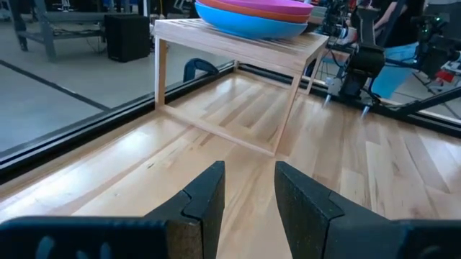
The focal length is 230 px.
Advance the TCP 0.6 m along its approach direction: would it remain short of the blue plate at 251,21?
no
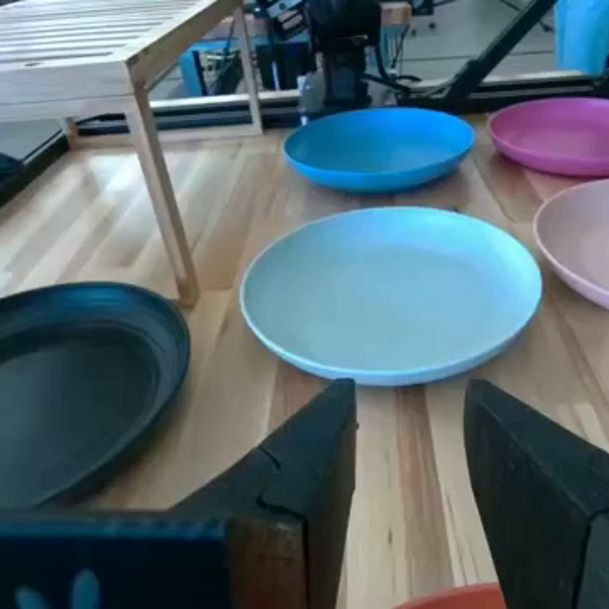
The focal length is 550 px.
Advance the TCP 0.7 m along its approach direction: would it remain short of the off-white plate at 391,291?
no
